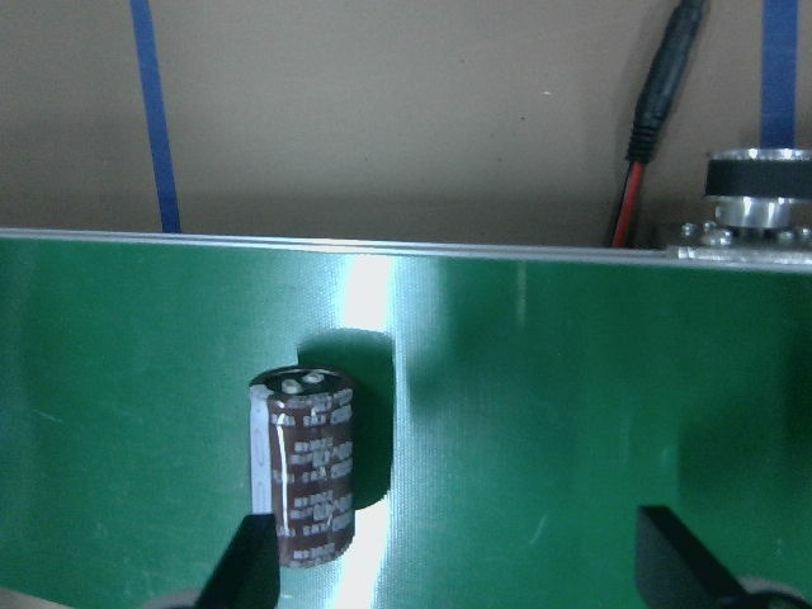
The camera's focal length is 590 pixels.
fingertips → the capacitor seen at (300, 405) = 0.05 meters
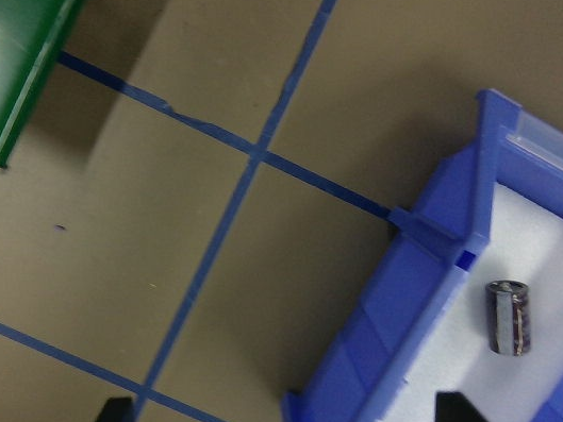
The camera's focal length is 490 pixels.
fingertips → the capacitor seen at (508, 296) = 0.31 meters
